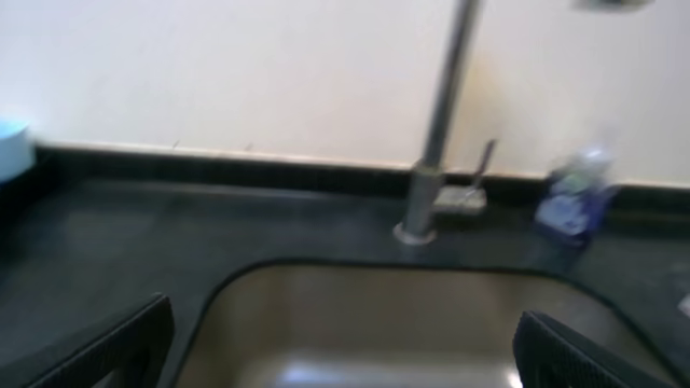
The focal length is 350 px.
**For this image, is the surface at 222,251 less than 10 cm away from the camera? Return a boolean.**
false

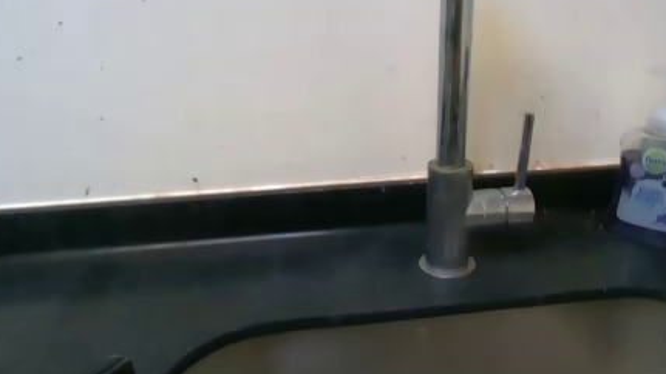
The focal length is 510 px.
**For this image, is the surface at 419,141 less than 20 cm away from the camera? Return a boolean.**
false

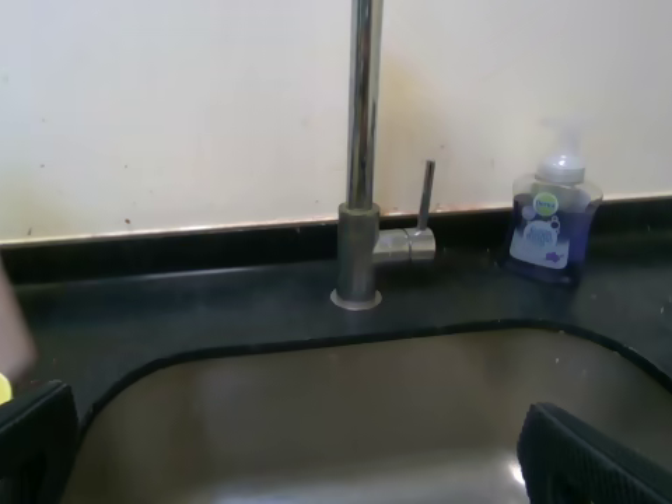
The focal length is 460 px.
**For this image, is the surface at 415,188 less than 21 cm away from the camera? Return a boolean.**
false

